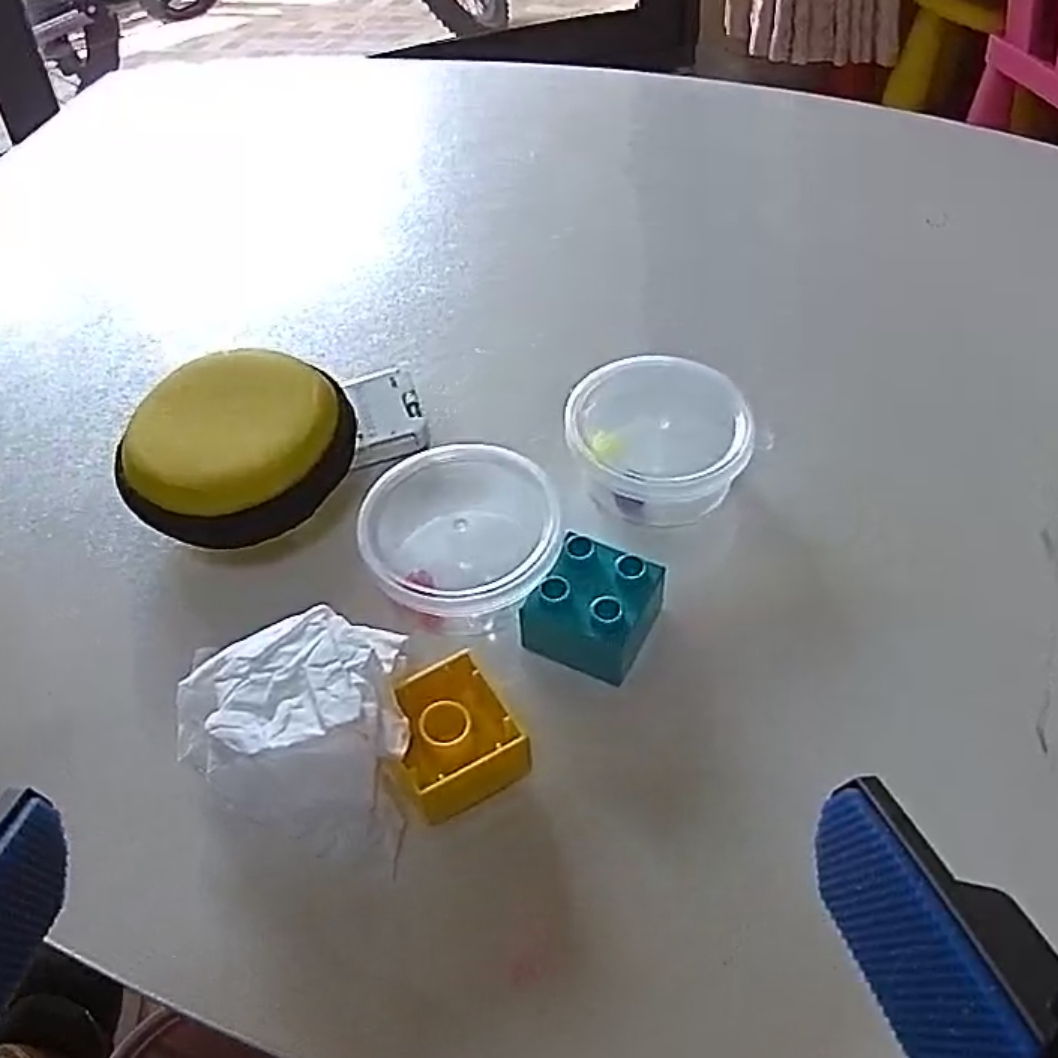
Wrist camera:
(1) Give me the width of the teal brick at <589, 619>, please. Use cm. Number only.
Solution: 3.2
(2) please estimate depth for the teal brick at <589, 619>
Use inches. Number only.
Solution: 9.7
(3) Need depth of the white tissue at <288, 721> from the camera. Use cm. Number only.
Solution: 22.3
